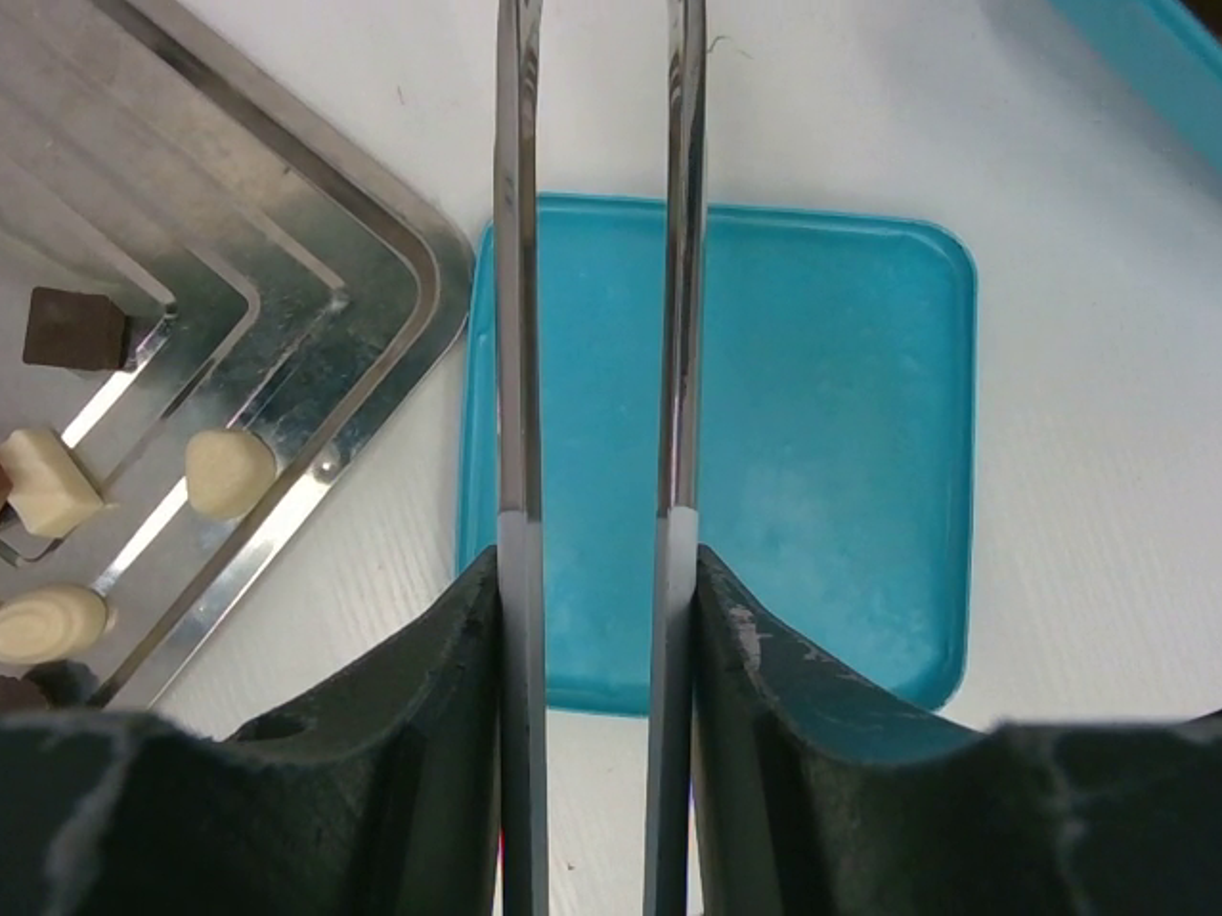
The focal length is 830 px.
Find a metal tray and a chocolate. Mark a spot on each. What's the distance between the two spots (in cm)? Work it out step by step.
Metal tray: pixel (148, 184), depth ≈ 30.5 cm
Chocolate: pixel (75, 337), depth ≈ 28.3 cm
Difference across the image ≈ 6.2 cm
Depth difference = 30.5 - 28.3 = 2.2 cm
Distance = √(difference across the image² + depth difference²) = √(6.2² + 2.2²) = 6.6 cm
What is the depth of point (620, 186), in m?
0.314
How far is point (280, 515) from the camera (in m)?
0.291
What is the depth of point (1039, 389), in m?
0.316
